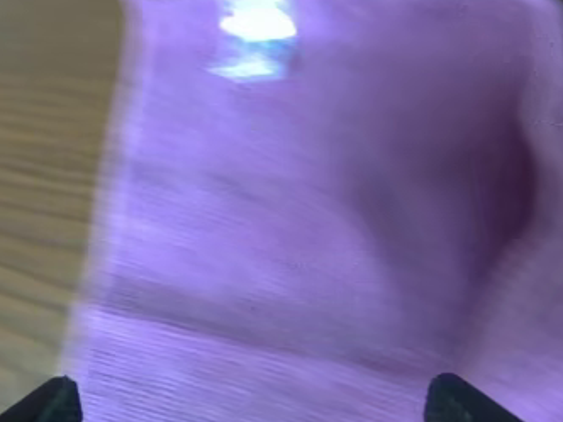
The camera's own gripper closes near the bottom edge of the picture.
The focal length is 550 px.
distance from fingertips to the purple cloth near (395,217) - 0.11 m
